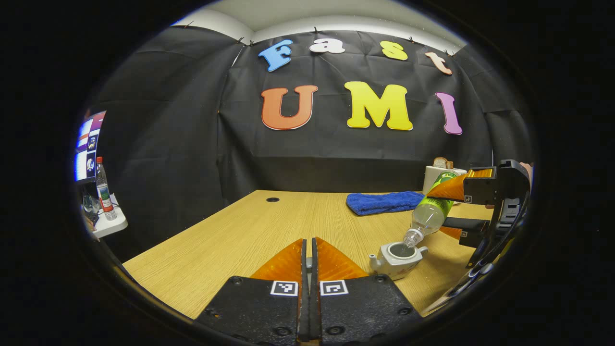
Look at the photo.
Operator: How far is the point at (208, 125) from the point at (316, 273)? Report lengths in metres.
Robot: Around 0.885 metres, point to point.
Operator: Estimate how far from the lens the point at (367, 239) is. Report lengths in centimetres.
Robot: The camera is 29.8 centimetres from the point at (367, 239).
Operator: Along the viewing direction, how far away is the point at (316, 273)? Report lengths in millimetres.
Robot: Estimated at 86 millimetres.
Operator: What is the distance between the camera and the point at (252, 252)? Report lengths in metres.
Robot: Estimated at 0.250 metres.
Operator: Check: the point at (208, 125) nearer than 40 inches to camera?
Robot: yes
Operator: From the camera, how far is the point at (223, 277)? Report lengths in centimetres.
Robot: Roughly 16.3 centimetres from the viewpoint.
